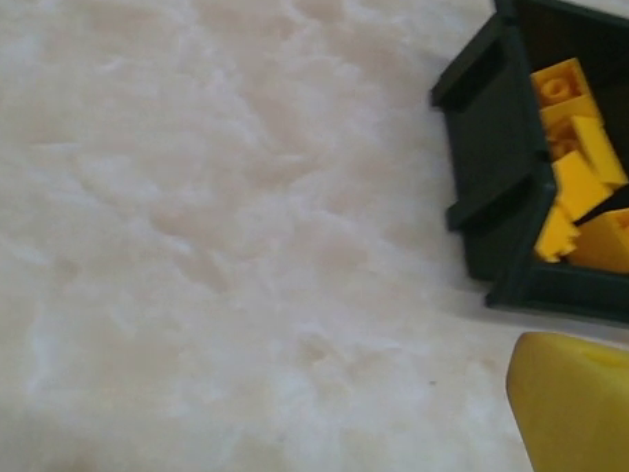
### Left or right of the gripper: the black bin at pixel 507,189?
right

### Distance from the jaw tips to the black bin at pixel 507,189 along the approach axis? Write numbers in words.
sixteen centimetres

